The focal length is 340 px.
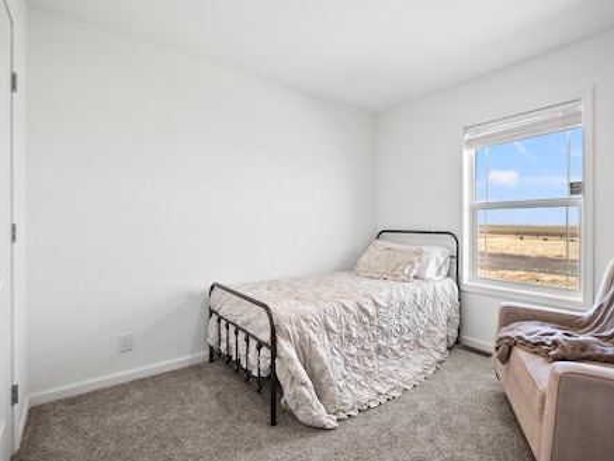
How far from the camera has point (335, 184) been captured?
369 centimetres

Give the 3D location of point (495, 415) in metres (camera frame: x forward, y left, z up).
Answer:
(1.91, -1.13, -1.10)

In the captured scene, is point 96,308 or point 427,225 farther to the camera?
point 427,225

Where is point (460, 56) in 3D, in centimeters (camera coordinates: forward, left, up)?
(261, -124, 139)

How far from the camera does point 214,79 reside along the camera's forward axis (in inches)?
114

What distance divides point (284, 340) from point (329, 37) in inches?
83.0

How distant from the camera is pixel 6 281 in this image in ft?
5.60

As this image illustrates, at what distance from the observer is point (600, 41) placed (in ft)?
7.23

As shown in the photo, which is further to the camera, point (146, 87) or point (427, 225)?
point (427, 225)

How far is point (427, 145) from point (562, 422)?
2730 mm

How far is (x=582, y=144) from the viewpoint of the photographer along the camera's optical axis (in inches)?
91.2

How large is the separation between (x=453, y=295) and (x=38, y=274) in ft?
10.3

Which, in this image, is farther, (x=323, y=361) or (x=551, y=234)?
(x=551, y=234)

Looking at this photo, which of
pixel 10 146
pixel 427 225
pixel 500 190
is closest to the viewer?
pixel 10 146

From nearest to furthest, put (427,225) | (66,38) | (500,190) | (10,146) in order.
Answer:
1. (10,146)
2. (66,38)
3. (500,190)
4. (427,225)

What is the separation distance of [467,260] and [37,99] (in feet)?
11.5

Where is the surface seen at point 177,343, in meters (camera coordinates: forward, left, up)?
(2.72, 0.99, -0.88)

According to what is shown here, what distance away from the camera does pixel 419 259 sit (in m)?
3.04

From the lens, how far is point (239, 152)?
304 centimetres

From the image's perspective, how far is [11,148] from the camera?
1845mm

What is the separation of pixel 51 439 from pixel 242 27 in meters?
2.69

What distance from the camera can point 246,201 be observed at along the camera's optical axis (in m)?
3.08

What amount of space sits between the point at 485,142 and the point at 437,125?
54cm
